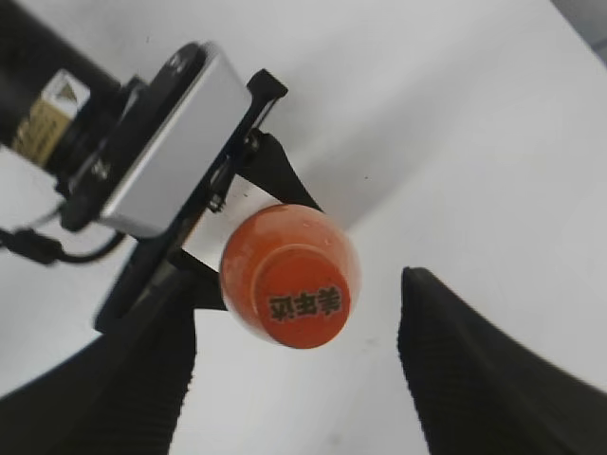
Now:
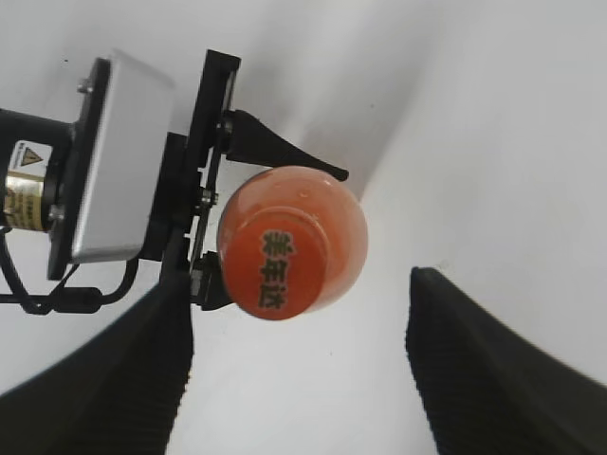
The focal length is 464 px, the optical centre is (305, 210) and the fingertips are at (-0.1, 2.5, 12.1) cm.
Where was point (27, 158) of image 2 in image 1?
[64, 94]
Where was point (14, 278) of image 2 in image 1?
out of view
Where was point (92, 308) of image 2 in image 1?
[47, 259]
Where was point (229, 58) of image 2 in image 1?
[279, 86]
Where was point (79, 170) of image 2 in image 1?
[136, 138]
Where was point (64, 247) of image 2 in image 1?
[95, 204]
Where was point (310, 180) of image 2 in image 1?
[331, 230]
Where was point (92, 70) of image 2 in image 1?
[187, 52]
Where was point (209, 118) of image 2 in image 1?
[241, 131]
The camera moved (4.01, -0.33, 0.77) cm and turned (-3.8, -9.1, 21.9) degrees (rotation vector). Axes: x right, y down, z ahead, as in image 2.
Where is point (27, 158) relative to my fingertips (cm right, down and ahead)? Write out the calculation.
In image 1: (64, 94)
Lens distortion: small
Corrected for the turn = (64, 94) rotated by (3.8, 9.1, -21.9) degrees = (118, 151)
Shift in x = 118 − 27 = 91 px
Pixels from centre = 118 − 305 = -187 px
Depth = (focal length × move right − pixels from centre × move ahead) / shift = (464 × 4.01 − (-187) × 0.77) / 91 = (1860.64 − (-143.99)) / 91 = 2004.63 / 91 = 22.0 cm
Right of the camera ≈ -13.0 cm
Down from the camera ≈ -2.4 cm
From the fingertips = (right, down, depth) − fingertips = (-13.0, -2.4, 22.0) − (-0.1, 2.5, 12.1) = (-12.9, -4.9, 9.9) cm
If I closed now, would that point be between the fingertips? no
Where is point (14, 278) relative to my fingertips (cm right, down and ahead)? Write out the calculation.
In image 1: out of view, so can't triangulate
Estimated depth ≈ 28.3 cm
Right of the camera ≈ -17.5 cm
Down from the camera ≈ 4.1 cm
From the fingertips = (right, down, depth) − fingertips = (-17.5, 4.1, 28.3) − (-0.1, 2.5, 12.1) = (-17.4, 1.6, 16.2) cm
If I closed now, would that point be between the fingertips? no
